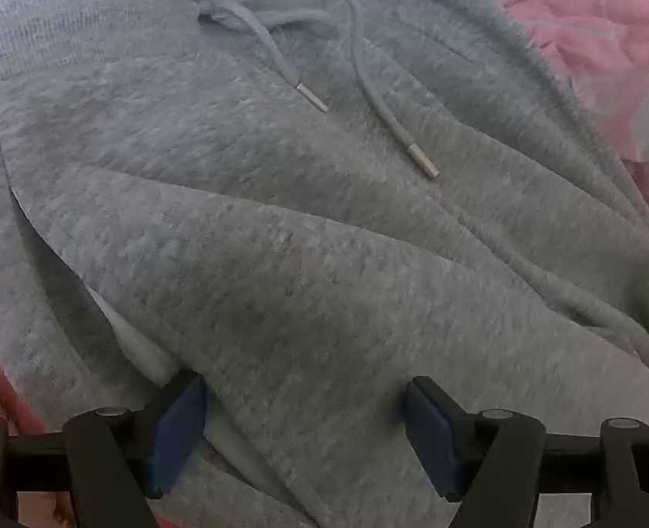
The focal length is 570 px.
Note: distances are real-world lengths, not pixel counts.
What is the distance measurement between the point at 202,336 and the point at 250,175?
0.203 feet

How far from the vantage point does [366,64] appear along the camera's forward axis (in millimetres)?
272

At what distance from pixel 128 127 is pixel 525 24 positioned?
0.286 m

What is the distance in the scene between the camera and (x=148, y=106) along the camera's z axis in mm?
166

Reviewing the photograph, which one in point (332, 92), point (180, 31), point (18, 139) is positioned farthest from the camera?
point (332, 92)

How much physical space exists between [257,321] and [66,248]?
0.050 meters

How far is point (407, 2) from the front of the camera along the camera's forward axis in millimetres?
318

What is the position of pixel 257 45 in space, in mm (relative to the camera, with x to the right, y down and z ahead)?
(-28, -92, 230)

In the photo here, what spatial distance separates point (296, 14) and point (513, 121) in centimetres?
14.1

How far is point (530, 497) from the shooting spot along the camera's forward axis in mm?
75

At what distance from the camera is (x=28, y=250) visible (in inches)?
5.04

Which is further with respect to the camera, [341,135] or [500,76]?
[500,76]

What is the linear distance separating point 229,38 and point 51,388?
157 millimetres

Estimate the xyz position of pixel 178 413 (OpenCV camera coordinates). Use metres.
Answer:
(-0.029, 0.030, 0.112)

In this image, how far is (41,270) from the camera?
0.423 ft

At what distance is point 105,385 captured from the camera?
13.0cm

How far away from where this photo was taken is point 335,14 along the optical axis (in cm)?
27.2

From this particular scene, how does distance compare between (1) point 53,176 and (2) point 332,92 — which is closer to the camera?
(1) point 53,176

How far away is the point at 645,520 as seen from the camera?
6.4 centimetres

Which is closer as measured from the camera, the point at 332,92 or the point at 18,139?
the point at 18,139

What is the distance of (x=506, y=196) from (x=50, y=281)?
21.8 centimetres

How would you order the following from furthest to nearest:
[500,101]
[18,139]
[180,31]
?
[500,101] > [180,31] > [18,139]

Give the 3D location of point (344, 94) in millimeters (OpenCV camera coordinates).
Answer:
(9, -77, 256)
